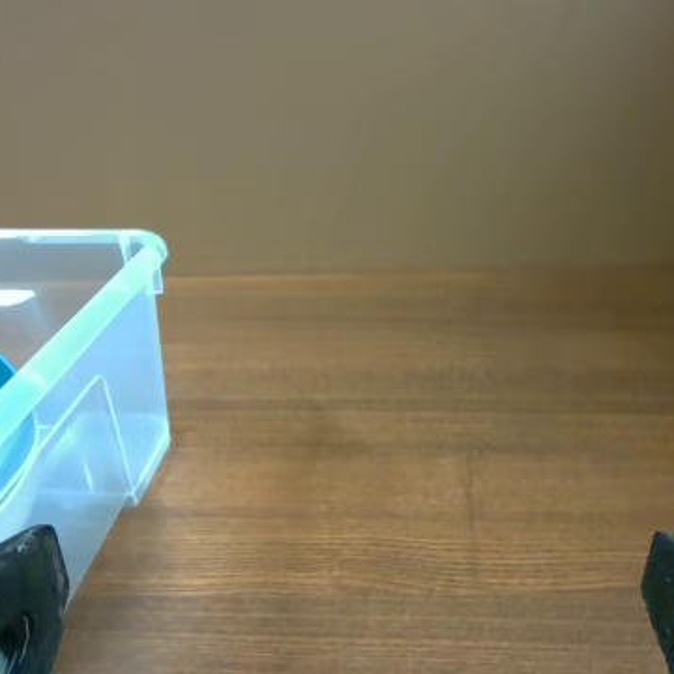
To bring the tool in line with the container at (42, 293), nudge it left.
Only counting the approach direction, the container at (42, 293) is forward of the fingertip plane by 28.3 centimetres.
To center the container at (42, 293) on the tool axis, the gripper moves 20.8 centimetres to the left and 6.2 centimetres down.
